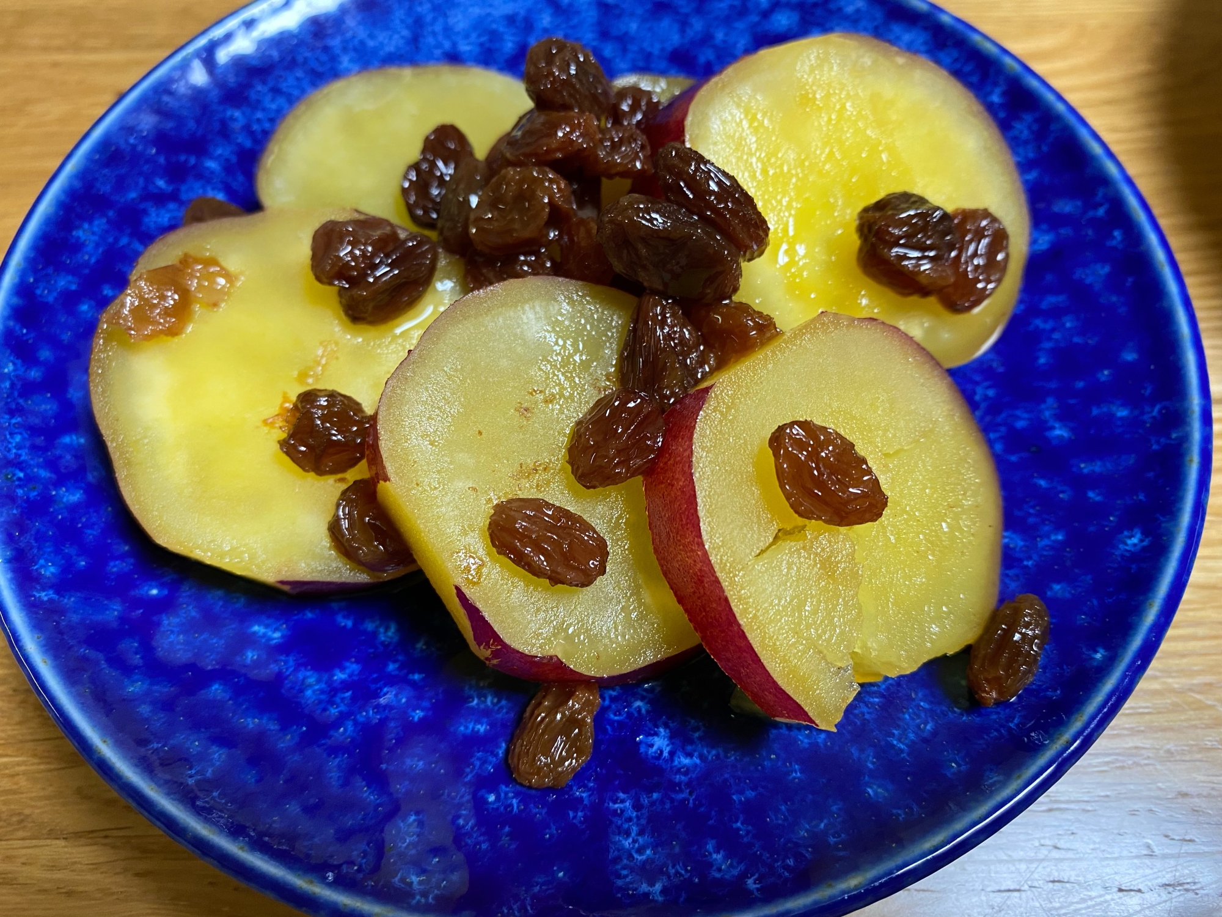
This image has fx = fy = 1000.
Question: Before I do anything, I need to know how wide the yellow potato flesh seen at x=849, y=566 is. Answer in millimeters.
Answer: About 43 millimeters.

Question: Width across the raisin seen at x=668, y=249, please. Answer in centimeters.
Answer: About 1.0 centimeters.

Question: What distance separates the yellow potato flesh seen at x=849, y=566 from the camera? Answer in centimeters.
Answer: About 11.6 centimeters.

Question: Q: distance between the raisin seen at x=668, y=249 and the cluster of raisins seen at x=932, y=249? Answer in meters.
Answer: About 0.037 meters.

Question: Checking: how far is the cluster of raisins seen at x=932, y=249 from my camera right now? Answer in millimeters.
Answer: About 130 millimeters.

